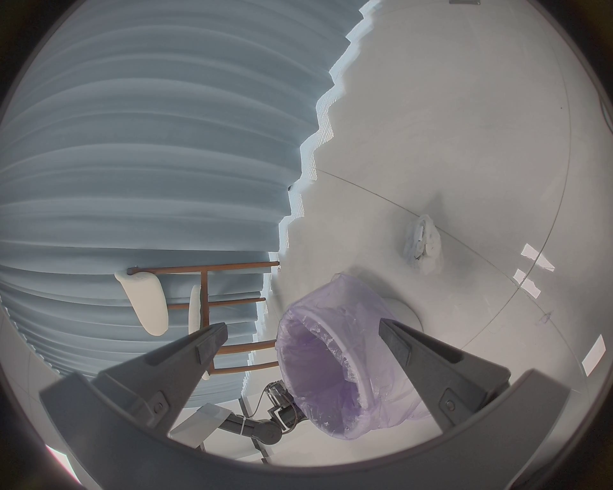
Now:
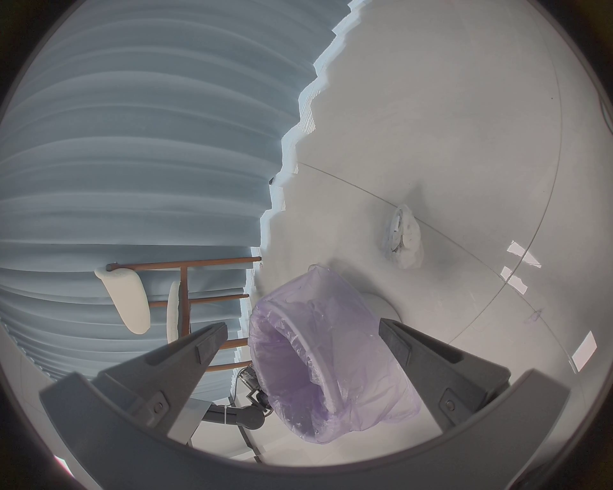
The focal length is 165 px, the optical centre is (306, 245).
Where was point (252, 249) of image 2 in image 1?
[270, 254]
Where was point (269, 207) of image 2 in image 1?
[288, 213]
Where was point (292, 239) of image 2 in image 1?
[312, 244]
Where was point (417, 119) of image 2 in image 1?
[436, 131]
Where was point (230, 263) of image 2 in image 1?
[248, 267]
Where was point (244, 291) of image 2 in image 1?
[261, 295]
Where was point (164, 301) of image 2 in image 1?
[183, 304]
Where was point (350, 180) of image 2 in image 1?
[371, 189]
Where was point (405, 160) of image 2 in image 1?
[425, 170]
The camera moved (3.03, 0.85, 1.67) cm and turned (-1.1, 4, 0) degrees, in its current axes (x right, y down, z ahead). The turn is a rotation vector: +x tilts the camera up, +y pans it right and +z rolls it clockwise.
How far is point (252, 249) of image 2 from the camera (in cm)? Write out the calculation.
In image 1: (270, 254)
Lens distortion: small
Without the rotation = (270, 254) rotated by (1.1, -4, 0) degrees = (258, 251)
Parallax in x = 258 − 252 = 6 px, too small to triangulate
Estimated depth ≈ 88.3 cm
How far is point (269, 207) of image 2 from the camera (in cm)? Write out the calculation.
In image 1: (288, 213)
Lens distortion: small
Without the rotation = (288, 213) rotated by (1.1, -4, 0) degrees = (276, 209)
Parallax in x = 276 − 269 = 7 px, too small to triangulate
Estimated depth ≈ 69.3 cm
